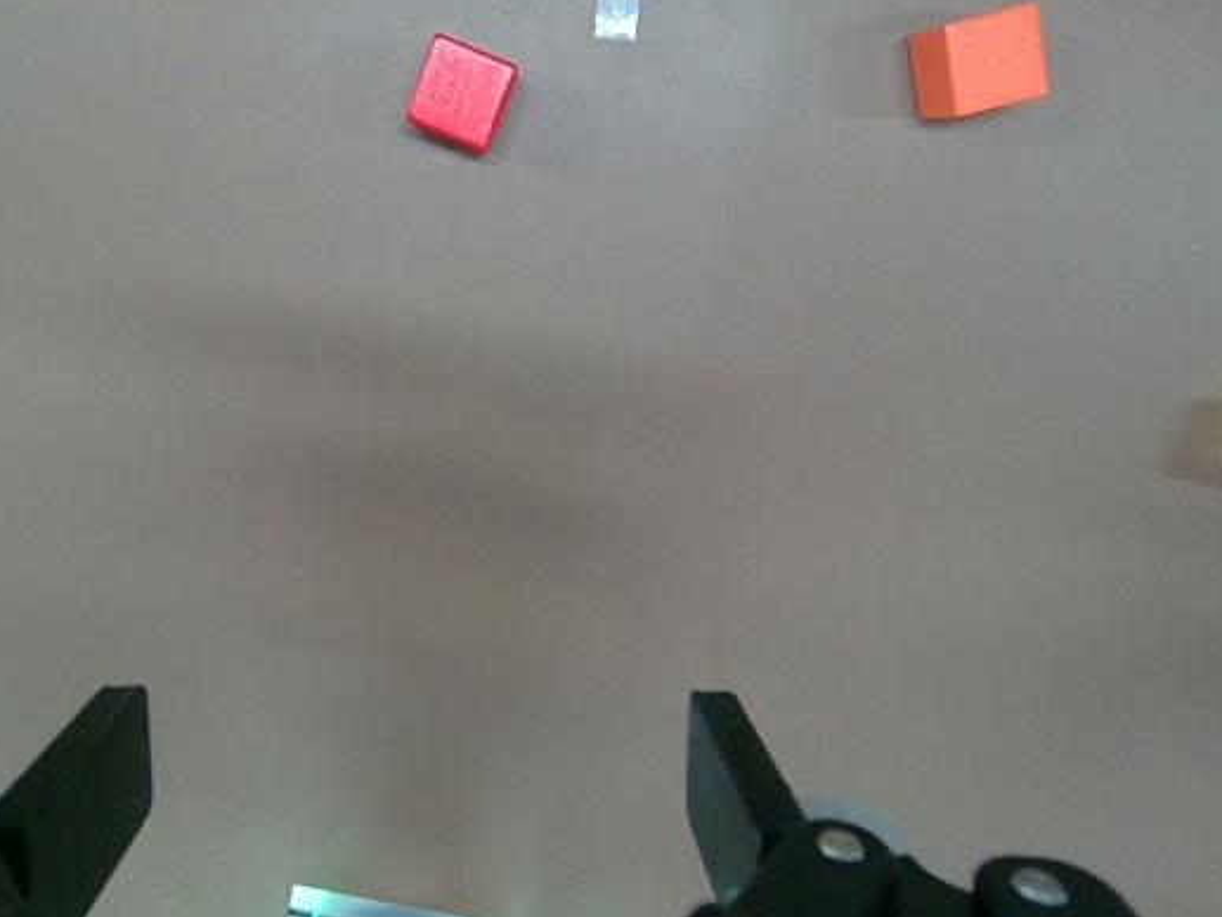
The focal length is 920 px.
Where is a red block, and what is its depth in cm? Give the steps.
Location: (464, 83)
Opposite edges: (445, 137), (478, 48)
Size in the image = √((478 − 445)² + (137 − 48)²) = 95 px
Real size ≈ 5.0 cm
Depth = focal length × real size / size in the image = 920 × 5.0 / 95 = 48.4 cm
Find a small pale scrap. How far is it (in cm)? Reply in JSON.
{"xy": [618, 12], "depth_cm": 52.9}
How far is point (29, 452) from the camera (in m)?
0.61
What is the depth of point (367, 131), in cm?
54.9
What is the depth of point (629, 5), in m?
0.53
